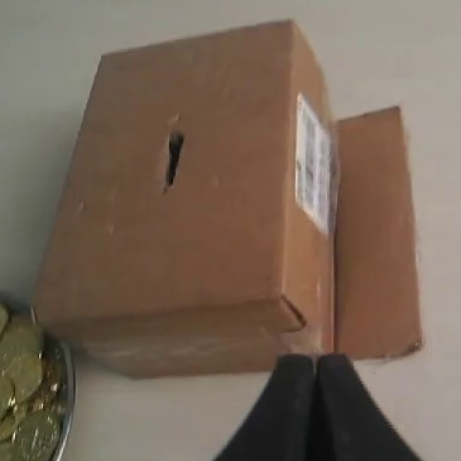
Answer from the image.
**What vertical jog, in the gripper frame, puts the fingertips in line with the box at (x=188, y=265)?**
5.1 centimeters down.

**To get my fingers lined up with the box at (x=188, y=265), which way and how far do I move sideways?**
5.7 centimeters left.

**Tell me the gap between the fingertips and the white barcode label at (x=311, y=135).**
26.4 centimeters.

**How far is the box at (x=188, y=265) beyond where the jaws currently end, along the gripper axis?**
17.7 centimeters.

